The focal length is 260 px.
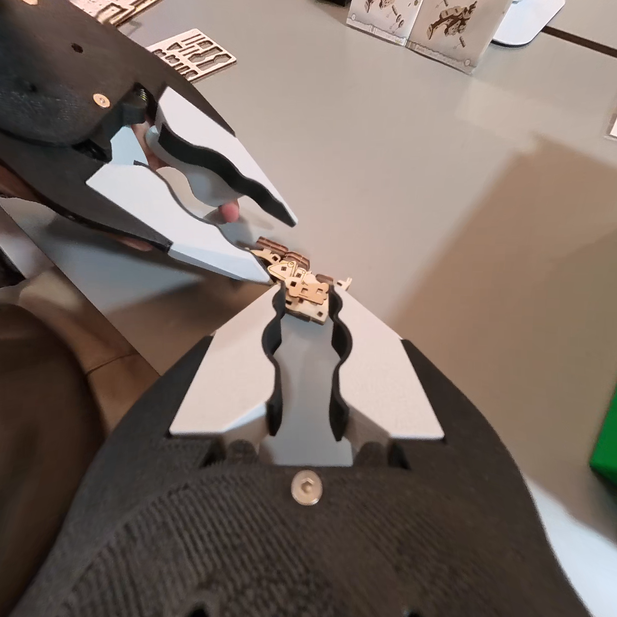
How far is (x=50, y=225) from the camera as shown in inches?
8.49

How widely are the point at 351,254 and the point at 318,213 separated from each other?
4.9cm

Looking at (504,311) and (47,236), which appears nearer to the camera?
(504,311)

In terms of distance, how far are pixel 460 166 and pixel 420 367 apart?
24.4cm

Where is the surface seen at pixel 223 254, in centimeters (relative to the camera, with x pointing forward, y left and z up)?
(14.4, 4.7, 3.0)

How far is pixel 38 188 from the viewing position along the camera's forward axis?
10.3cm

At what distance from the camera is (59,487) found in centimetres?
15.7

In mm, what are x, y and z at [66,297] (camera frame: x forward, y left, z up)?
(258, 241, 11)

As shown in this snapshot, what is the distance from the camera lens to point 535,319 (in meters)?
0.185

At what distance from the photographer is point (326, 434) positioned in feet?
0.516

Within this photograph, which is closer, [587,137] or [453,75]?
[587,137]

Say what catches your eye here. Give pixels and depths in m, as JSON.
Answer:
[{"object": "upright printed cards", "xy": [430, 30], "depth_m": 0.295}]

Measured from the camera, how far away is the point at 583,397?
0.164 meters

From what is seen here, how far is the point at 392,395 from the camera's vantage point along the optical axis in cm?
7.3

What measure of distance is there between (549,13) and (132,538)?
622mm

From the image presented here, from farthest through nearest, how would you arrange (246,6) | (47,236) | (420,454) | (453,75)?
(246,6) → (453,75) → (47,236) → (420,454)

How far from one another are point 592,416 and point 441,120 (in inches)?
11.15

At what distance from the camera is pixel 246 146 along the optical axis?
0.824ft
